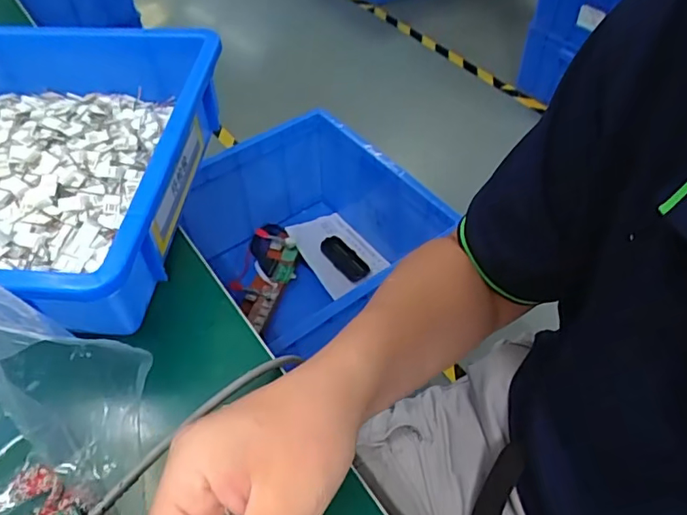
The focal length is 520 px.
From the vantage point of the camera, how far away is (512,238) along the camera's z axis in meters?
0.349

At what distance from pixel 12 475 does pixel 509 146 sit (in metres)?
2.012

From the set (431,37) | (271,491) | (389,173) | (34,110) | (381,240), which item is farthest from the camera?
(431,37)

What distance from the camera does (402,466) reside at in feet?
1.575

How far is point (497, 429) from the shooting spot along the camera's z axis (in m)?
0.470

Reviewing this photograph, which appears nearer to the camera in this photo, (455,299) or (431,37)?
(455,299)

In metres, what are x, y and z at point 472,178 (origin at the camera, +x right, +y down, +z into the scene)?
(0.491, -0.300, 1.982)

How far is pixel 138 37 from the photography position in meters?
0.470

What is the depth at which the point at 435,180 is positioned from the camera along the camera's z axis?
194.6cm

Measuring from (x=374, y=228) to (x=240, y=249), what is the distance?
0.283 metres

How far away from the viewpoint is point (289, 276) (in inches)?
39.87

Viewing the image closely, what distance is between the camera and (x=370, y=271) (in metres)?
1.031

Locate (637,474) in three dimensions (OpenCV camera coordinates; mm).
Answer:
(175, 129, 309)

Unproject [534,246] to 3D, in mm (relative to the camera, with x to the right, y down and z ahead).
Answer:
(123, -7, 334)

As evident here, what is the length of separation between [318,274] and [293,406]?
0.797 metres

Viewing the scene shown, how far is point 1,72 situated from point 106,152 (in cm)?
16.8

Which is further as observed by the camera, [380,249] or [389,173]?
[380,249]

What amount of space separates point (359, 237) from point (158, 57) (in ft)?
2.183

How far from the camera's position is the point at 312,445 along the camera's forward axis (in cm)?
22.8

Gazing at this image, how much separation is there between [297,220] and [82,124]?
0.715 metres

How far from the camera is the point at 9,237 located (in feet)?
1.211

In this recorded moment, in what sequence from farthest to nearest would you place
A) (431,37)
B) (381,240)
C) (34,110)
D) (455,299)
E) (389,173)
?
1. (431,37)
2. (381,240)
3. (389,173)
4. (34,110)
5. (455,299)

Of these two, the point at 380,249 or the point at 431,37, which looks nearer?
the point at 380,249
